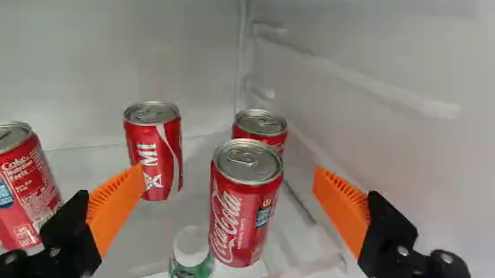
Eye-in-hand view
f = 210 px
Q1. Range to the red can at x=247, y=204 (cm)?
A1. roughly 15.1 cm

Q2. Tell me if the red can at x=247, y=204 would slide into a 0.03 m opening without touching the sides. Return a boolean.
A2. false

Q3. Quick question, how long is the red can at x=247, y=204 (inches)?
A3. roughly 4.4 in

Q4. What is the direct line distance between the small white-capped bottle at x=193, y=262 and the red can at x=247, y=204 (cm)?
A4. roughly 13.4 cm

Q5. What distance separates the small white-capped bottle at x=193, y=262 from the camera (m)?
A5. roughly 0.232 m

